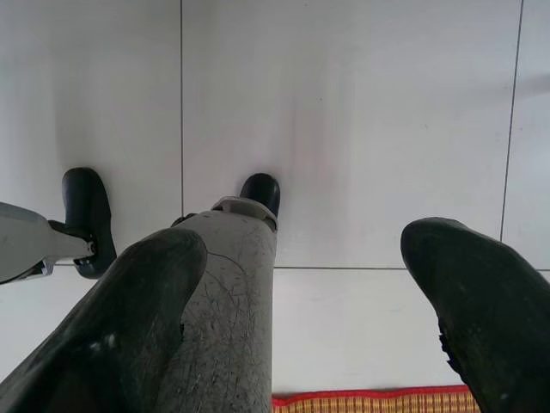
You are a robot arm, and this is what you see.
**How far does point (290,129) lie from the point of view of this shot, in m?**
Approx. 0.546 m

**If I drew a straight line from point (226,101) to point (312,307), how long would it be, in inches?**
Approx. 14.4 in

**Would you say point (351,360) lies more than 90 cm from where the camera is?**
No

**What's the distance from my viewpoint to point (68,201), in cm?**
Approx. 56.3 cm

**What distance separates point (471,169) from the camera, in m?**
Approx. 0.560 m

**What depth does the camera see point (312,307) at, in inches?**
Approx. 23.4 in

